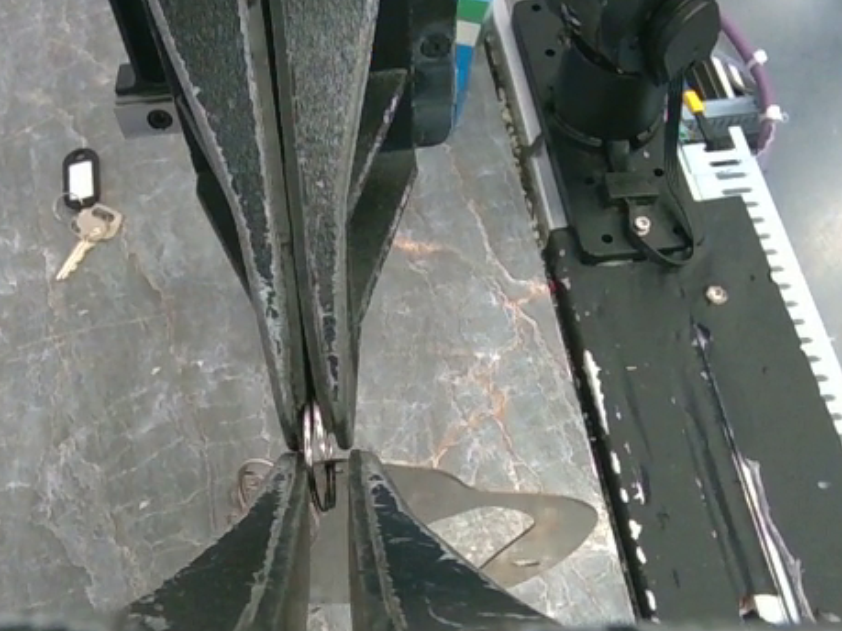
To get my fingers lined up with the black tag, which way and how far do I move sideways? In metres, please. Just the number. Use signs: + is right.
-0.15
